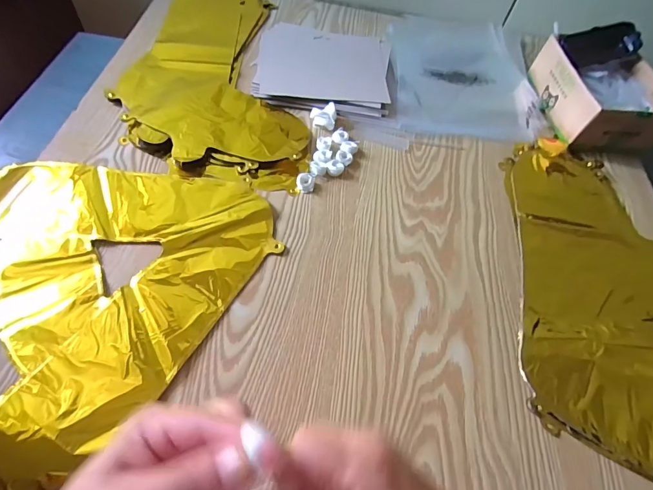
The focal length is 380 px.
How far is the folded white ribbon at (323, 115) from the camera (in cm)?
53.0
